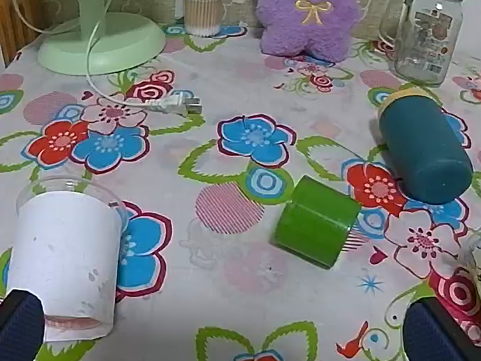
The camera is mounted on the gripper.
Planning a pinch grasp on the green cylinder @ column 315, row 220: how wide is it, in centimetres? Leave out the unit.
5
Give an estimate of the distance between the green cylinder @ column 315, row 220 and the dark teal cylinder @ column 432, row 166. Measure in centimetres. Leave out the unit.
13
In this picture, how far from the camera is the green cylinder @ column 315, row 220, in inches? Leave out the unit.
11
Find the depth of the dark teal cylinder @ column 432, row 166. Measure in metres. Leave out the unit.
0.32
